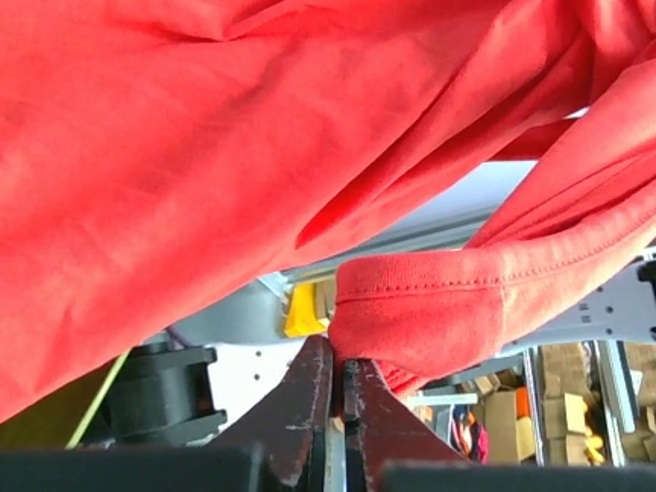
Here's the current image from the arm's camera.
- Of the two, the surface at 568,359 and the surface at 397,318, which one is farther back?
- The farther one is the surface at 568,359.
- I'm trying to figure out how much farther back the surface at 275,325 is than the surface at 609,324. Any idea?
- 33.9 cm farther.
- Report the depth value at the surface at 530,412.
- Approximately 317.3 cm.
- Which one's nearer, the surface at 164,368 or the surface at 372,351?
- The surface at 372,351 is in front.
